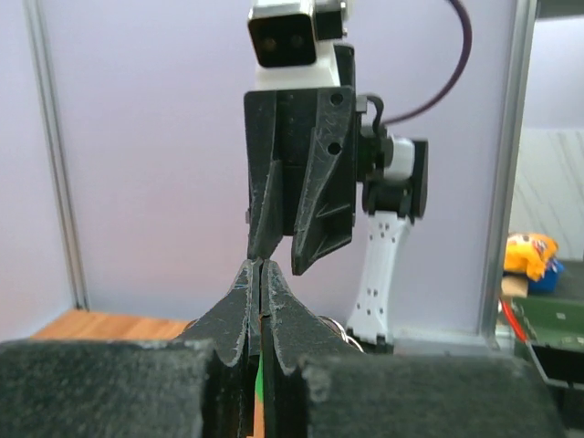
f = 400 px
Checking the point at <554, 393> against the point at <148, 138>, the farther from the camera turns out to be the point at <148, 138>.
Going straight from the point at <474, 36> to the point at <554, 393> covers 611 mm.
The depth of the point at <509, 339> is 854 mm.
The point at <129, 52> appears at a camera distance of 859 mm.
From the viewpoint of this photo, the point at <474, 36> is 746 mm away.
